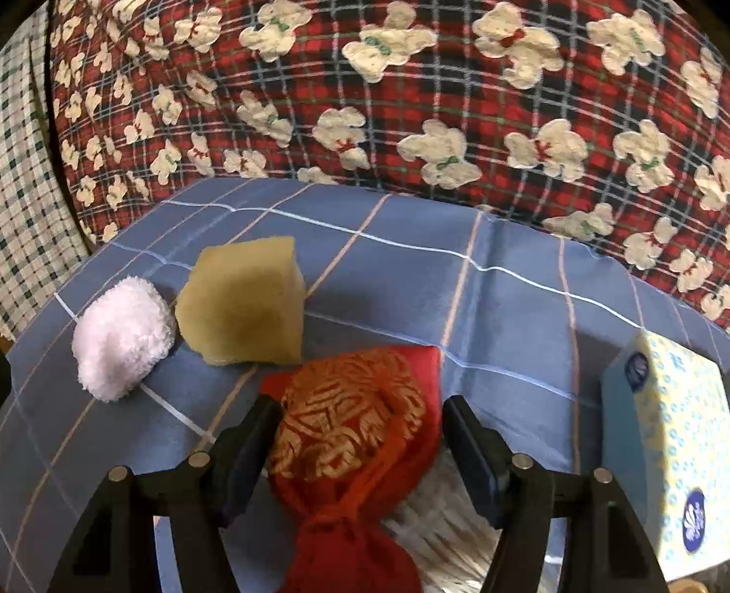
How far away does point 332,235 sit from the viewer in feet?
0.788

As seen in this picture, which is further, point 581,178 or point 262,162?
point 262,162

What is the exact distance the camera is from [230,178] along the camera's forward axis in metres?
0.352

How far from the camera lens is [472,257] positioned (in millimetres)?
221

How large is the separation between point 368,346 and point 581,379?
13.2 cm

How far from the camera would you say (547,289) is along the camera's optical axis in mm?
200

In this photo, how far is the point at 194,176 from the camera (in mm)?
390

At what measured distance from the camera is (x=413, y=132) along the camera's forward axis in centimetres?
23.9

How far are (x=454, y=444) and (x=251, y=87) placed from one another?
13.66 inches

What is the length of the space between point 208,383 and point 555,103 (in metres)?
0.313

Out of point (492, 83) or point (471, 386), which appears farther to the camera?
point (492, 83)

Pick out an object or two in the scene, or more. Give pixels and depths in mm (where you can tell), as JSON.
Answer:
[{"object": "sponge", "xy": [243, 307], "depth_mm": 129}, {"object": "blue checked sheet", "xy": [502, 302], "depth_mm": 187}, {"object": "tissue box", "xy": [673, 449]}, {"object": "red pouch", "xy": [355, 425], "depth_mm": 83}]

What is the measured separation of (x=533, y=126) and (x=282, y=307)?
9.39 inches

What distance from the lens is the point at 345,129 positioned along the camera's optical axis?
0.260m

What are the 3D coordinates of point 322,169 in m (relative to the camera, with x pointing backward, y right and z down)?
(-0.311, -0.046, -0.142)

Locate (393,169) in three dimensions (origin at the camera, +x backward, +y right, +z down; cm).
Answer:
(-27.6, 2.8, -12.5)

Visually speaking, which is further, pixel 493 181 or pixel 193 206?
pixel 193 206

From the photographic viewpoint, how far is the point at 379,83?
21.1cm
